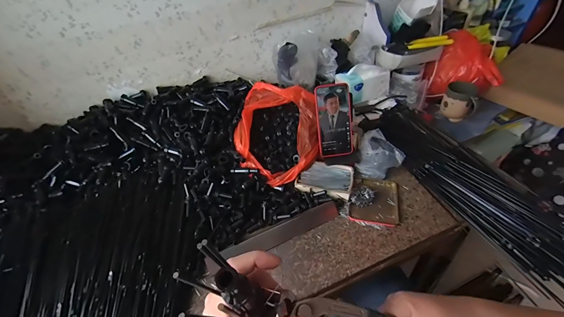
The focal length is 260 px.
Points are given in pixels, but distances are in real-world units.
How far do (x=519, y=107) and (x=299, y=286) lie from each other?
3.028ft

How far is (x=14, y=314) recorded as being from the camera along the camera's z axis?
413 millimetres

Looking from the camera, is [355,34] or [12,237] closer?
[12,237]

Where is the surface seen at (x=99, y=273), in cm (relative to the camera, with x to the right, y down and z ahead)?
(-32.7, 20.6, 46.2)

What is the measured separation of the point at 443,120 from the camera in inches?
33.09

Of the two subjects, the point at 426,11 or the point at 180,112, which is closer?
the point at 180,112

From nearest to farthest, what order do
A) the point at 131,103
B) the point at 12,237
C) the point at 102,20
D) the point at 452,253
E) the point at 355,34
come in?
the point at 12,237 → the point at 102,20 → the point at 131,103 → the point at 355,34 → the point at 452,253

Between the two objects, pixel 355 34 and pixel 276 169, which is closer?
pixel 276 169

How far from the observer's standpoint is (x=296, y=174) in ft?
1.92

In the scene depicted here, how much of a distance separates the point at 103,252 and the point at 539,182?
4.997ft

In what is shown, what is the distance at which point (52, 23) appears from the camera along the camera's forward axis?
60.4cm

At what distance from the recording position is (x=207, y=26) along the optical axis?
2.391 feet

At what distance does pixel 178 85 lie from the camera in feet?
2.63

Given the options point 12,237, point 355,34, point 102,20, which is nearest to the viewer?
point 12,237

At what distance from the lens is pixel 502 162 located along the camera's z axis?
1.15 metres

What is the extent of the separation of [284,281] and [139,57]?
684 mm

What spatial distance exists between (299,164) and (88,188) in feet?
1.61

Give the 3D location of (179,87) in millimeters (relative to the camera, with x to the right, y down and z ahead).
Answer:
(-308, -212, 774)

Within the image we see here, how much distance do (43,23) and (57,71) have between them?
114 millimetres

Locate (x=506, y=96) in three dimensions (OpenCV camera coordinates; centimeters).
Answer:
(72.8, -20.2, 83.7)

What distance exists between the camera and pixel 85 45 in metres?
0.65

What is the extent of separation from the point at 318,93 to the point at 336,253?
0.34 metres

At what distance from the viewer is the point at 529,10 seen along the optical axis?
1024 mm
